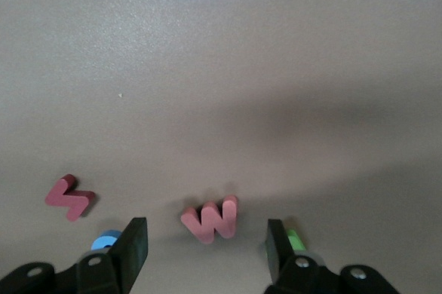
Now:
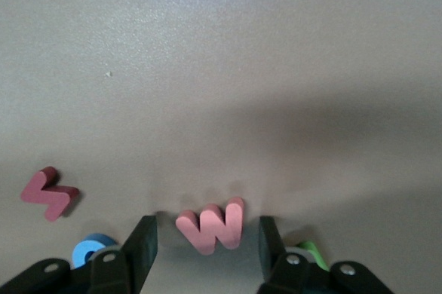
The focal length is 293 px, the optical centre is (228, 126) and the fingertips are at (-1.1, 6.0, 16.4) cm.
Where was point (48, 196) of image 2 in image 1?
[69, 199]
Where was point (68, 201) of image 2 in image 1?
[87, 203]
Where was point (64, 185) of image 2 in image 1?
[82, 190]
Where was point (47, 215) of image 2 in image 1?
[69, 216]
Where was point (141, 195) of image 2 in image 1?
[150, 196]
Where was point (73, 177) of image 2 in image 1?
[90, 182]
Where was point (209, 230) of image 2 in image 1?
[209, 223]
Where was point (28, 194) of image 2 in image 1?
[51, 199]
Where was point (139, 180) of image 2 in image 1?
[148, 183]
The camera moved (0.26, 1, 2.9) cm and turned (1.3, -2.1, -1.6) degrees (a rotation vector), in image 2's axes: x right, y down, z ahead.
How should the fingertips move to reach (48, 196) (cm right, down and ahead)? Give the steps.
Same point in image 1: (69, 199)
Lens distortion: small
Without the rotation = (69, 199) rotated by (-1.3, 2.1, 1.6) degrees = (80, 200)
Parallax in x = 80 - 48 = 32 px
Pixels from centre = 80 - 228 = -148 px
Depth = (focal length · move right - pixels from centre · move ahead) / parallax = (293 · 0.26 - (-148) · 2.9) / 32 = (76.18 - (-429.2)) / 32 = 505.38 / 32 = 15.8 cm
Right of the camera = (x - centre x) · depth / focal length = (48 - 228) · 15.8 / 293 = -9.7 cm
Down from the camera = (y - centre y) · depth / focal length = (196 - 126) · 15.8 / 293 = 3.8 cm
From the fingertips = (right, down, depth) - fingertips = (-9.7, 3.8, 15.8) - (-1.1, 6.0, 16.4) = (-8.6, -2.2, -0.6) cm
Between the fingers? no
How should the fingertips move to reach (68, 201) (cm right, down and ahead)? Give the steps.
Same point in image 1: (87, 203)
Lens distortion: small
Without the rotation = (87, 203) rotated by (-1.3, 2.1, 1.6) degrees = (97, 205)
Parallax in x = 97 - 68 = 29 px
Pixels from centre = 97 - 228 = -131 px
Depth = (focal length · move right - pixels from centre · move ahead) / parallax = (293 · 0.26 - (-131) · 2.9) / 29 = (76.18 - (-379.9)) / 29 = 456.08 / 29 = 15.7 cm
Right of the camera ≈ -8.7 cm
Down from the camera ≈ 4.1 cm
From the fingertips = (right, down, depth) - fingertips = (-8.7, 4.1, 15.7) - (-1.1, 6.0, 16.4) = (-7.6, -1.9, -0.7) cm
Between the fingers? no
